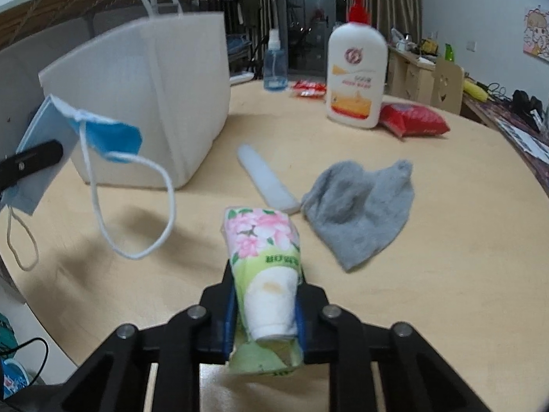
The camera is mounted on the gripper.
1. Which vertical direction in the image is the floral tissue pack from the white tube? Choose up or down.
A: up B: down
B
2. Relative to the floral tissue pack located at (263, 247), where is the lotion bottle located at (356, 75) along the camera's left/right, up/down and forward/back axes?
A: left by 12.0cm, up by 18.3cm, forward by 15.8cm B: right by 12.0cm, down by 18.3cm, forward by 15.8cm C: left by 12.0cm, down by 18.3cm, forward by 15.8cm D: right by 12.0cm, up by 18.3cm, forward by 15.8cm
D
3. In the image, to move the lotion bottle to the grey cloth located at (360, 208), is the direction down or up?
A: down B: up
A
